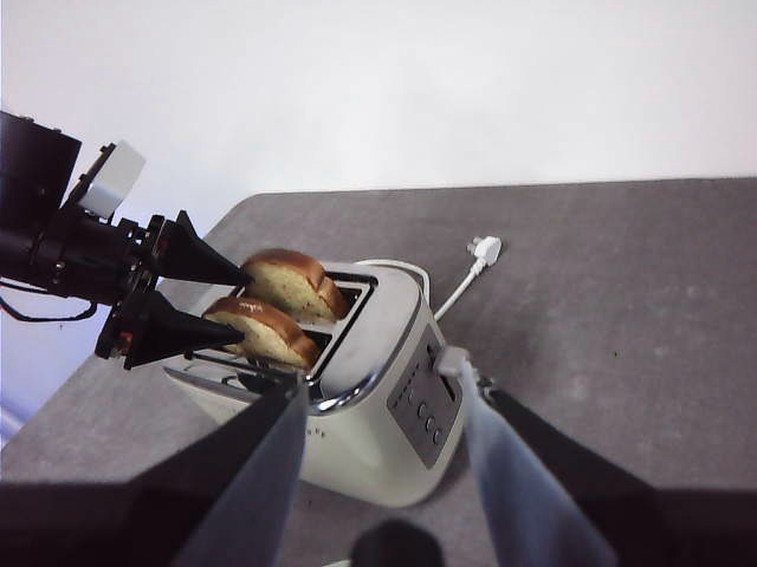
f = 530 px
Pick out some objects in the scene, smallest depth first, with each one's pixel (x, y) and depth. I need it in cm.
- white toaster: [383, 428]; 41.6 cm
- bread slice: [269, 331]; 43.4 cm
- bread slice: [293, 282]; 48.4 cm
- white power plug: [486, 251]; 69.1 cm

